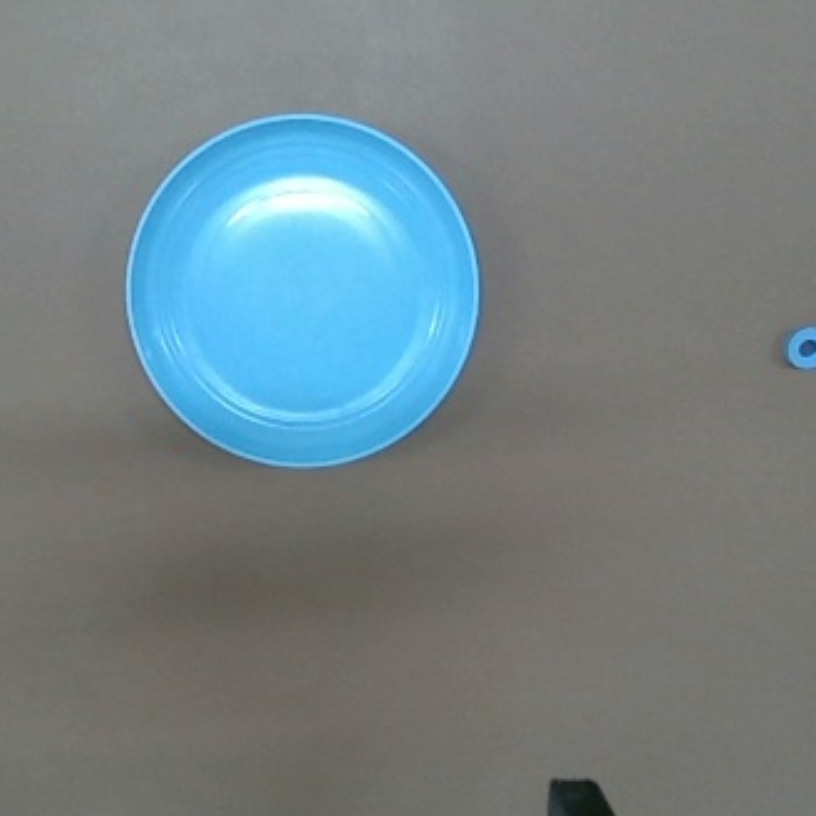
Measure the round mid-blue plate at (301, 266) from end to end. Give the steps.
True size ≈ 19.6 cm
Endpoints: (302, 115), (302, 465)
Size in the image = 465 − 115 = 350 px
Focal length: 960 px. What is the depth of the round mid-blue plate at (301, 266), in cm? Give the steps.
Distance from the camera = focal length × true size / size in the image = 960 × 19.6 / 350 = 53.8 cm
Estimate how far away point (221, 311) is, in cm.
55.5
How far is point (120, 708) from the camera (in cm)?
61.3
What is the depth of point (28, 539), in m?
0.587
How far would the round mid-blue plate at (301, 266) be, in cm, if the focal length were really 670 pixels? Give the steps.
Distance from the camera = focal length × true size / size in the image = 670 × 19.6 / 350 = 37.5 cm
